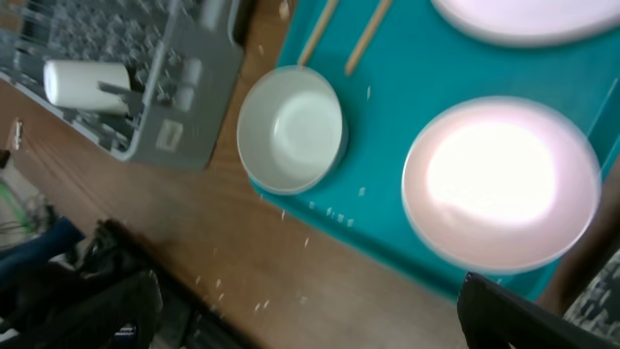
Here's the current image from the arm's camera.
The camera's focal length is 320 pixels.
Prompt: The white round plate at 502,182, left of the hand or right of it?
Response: right

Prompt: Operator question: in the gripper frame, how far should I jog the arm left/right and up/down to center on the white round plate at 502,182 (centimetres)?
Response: 15.2 to the right, then 3.7 down

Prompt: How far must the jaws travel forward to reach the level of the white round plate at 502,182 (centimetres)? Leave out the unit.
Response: 14.9

